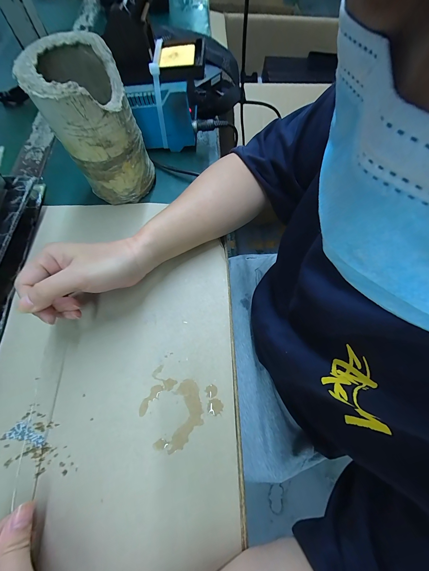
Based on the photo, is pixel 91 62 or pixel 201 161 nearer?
pixel 91 62

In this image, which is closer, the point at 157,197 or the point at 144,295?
the point at 144,295

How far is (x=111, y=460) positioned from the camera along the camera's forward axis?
0.229m

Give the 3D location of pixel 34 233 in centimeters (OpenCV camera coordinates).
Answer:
(-25.3, -7.4, 32.3)

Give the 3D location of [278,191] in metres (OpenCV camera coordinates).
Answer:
(0.084, -0.123, 0.300)

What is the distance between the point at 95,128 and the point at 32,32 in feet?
1.170

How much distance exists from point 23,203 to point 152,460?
1.125 feet

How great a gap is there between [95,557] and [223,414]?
0.158 meters

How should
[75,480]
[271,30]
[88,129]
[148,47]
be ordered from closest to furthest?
[75,480]
[88,129]
[148,47]
[271,30]

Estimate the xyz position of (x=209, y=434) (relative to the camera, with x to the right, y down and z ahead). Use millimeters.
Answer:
(-5, 154, 237)

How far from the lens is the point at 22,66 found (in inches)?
8.77

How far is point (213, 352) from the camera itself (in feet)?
0.881

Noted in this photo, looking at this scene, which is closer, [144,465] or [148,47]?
[144,465]

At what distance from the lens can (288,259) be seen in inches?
13.43

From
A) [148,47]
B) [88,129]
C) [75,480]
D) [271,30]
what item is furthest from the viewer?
[271,30]

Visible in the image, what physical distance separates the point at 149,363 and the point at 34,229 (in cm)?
25.5

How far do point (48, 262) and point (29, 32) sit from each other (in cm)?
48.7

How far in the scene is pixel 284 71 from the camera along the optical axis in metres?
0.929

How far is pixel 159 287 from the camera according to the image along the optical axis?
29.8 cm

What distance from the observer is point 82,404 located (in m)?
0.246

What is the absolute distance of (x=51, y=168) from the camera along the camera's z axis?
390 millimetres

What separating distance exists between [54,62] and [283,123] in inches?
10.52

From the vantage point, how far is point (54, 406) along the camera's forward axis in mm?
245
